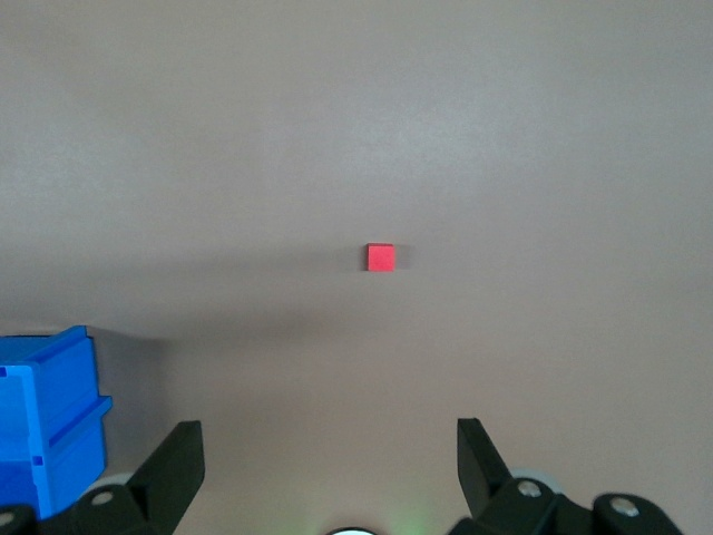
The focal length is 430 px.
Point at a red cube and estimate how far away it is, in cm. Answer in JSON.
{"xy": [380, 253], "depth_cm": 60.4}
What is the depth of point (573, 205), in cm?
61.7
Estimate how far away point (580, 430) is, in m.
0.688
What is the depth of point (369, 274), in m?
0.637
